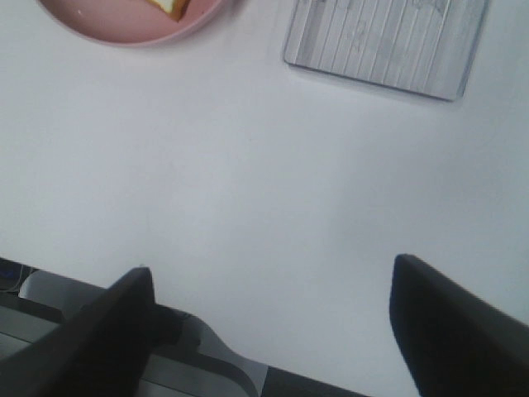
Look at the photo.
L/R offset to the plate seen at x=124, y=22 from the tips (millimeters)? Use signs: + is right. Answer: -113
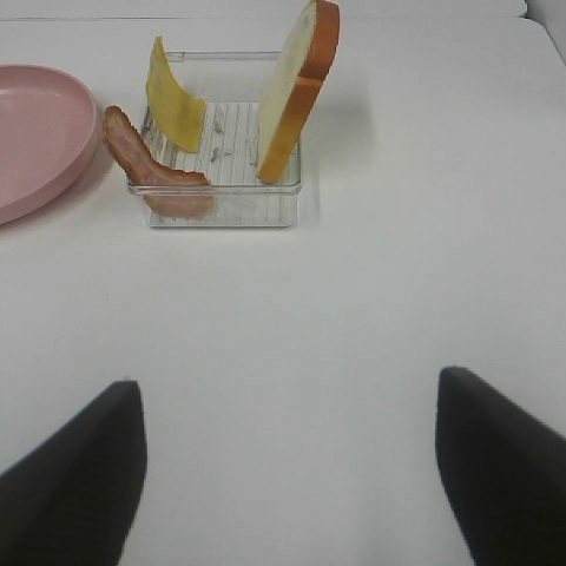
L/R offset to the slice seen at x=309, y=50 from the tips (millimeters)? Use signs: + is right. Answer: +25
